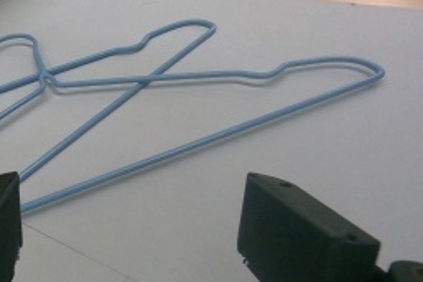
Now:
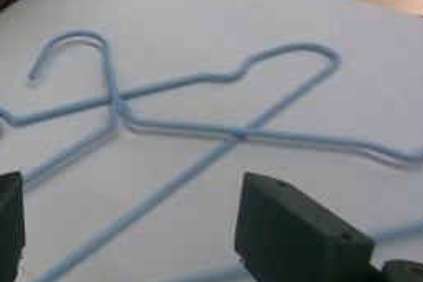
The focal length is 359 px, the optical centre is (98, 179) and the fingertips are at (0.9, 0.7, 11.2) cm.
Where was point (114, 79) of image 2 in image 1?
[42, 62]
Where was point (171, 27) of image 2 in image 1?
[87, 24]
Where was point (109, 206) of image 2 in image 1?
[42, 144]
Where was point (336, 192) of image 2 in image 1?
[216, 106]
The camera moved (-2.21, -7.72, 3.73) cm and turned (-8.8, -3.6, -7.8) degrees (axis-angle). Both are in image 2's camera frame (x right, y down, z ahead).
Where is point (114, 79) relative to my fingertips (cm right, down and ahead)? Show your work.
Match in image 1: (42, 62)
Lens distortion: small
Corrected for the turn = (42, 62) rotated by (8.8, 3.6, 7.8) degrees = (83, -7)
Disparity in y = -7 - 79 = -86 px
Pixels from centre = -7 - 179 = -186 px
Depth = (focal length · move down - pixels from centre · move ahead) / disparity = (359 · (-7.72) - (-186) · 3.73) / (-86) = (-2771.48 - (-693.78)) / (-86) = -2077.7 / (-86) = 24.2 cm
Right of the camera = (x - centre x) · depth / focal length = (114 - 98) · 24.2 / 359 = 1.1 cm
Down from the camera = (y - centre y) · depth / focal length = (79 - 179) · 24.2 / 359 = -6.7 cm
Offset = (right, down, depth) - fingertips = (1.1, -6.7, 24.2) - (0.9, 0.7, 11.2) = (0.2, -7.4, 13.0) cm
Between the fingers? no
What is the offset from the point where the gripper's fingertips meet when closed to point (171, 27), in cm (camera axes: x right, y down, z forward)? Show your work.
Match in image 1: (87, 24)
Lens distortion: small
Corrected for the turn = (87, 24) rotated by (8.8, 3.6, 7.8) degrees = (137, -45)
Disparity in y = -45 - 27 = -72 px
Pixels from centre = -45 - 179 = -224 px
Depth = (focal length · move down - pixels from centre · move ahead) / disparity = (359 · (-7.72) - (-224) · 3.73) / (-72) = (-2771.48 - (-835.52)) / (-72) = -1935.96 / (-72) = 26.9 cm
Right of the camera ≈ 5.6 cm
Down from the camera ≈ -11.4 cm
Offset = (right, down, depth) - fingertips = (5.6, -11.4, 26.9) - (0.9, 0.7, 11.2) = (4.7, -12.1, 15.7) cm
Between the fingers? no
